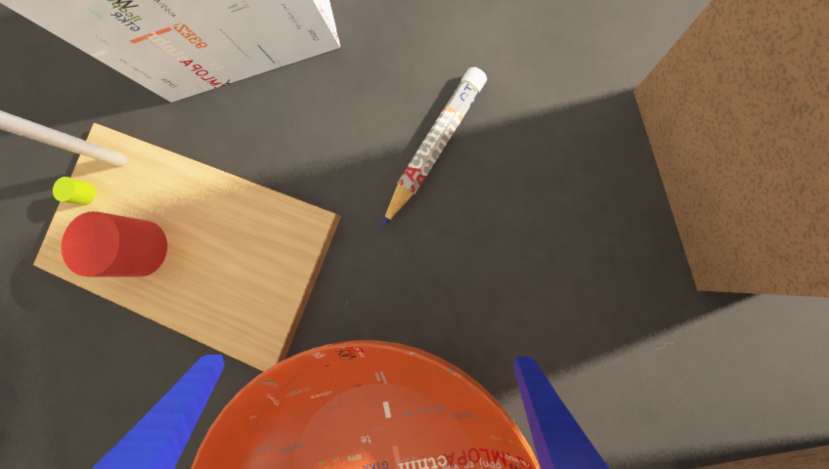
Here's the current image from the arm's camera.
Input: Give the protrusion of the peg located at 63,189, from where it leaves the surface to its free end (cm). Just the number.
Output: 1.2
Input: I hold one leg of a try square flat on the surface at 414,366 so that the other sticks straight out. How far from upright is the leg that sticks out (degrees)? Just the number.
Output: 46
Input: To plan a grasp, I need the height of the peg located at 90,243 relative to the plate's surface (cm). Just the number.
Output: 2.9
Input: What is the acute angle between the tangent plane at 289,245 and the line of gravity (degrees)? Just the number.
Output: 90
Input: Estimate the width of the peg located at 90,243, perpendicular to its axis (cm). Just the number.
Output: 2.9
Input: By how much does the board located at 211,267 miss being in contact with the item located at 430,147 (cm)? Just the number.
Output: 2.3
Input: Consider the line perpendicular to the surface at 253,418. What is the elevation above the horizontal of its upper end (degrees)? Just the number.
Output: 29
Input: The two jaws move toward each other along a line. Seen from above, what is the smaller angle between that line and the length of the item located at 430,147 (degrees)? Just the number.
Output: 58
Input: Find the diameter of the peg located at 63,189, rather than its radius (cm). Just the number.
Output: 1.3
